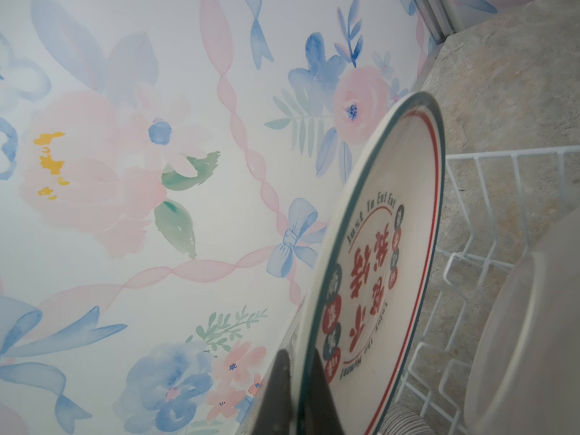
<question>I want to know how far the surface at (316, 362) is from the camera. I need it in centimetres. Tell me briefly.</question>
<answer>Close to 8.3 centimetres.</answer>
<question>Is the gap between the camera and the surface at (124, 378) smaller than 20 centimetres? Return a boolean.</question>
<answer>False</answer>
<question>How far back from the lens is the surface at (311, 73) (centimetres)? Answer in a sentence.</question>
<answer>I'd say 41.3 centimetres.</answer>
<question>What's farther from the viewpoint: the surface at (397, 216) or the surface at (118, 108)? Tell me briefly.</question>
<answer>Probably the surface at (118, 108).</answer>
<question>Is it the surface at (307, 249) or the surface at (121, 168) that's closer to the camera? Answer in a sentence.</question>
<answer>That's the surface at (121, 168).</answer>
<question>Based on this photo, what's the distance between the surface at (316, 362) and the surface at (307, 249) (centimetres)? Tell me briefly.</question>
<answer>About 38.4 centimetres apart.</answer>
